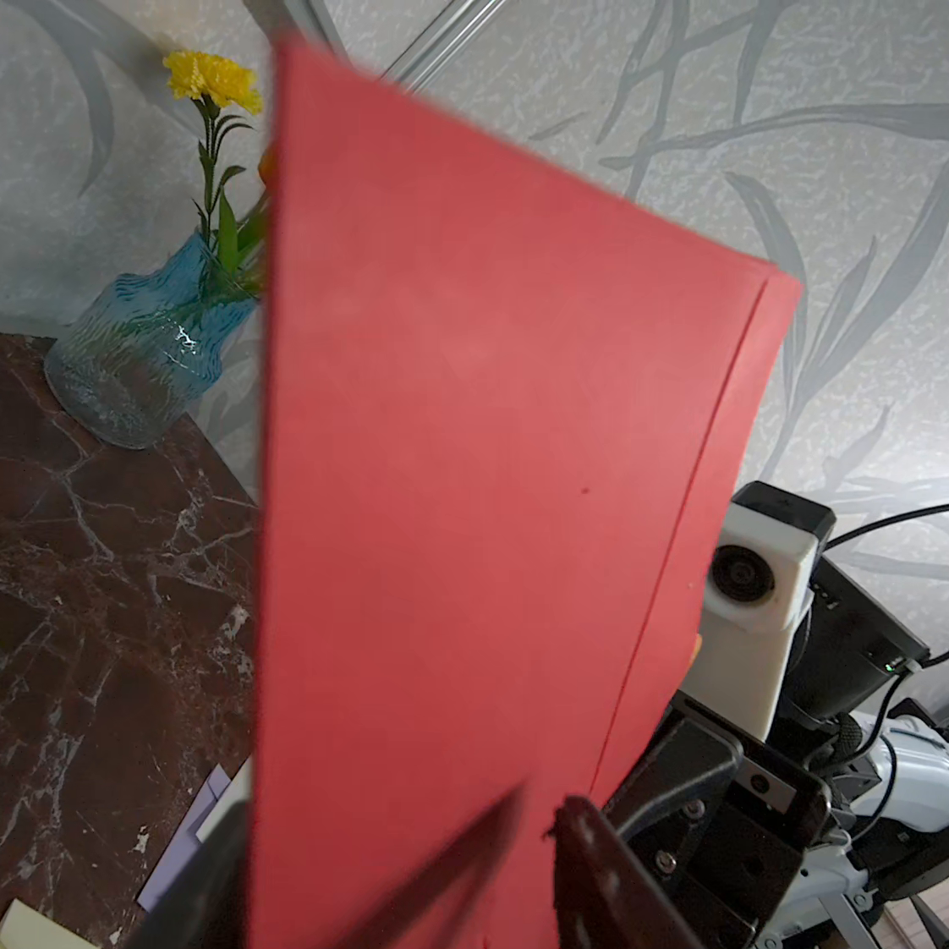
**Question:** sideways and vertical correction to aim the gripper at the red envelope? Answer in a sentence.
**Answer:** In the wrist camera view, aligning the jaws with the red envelope takes a move of 1.2cm to the right and 7.5cm up.

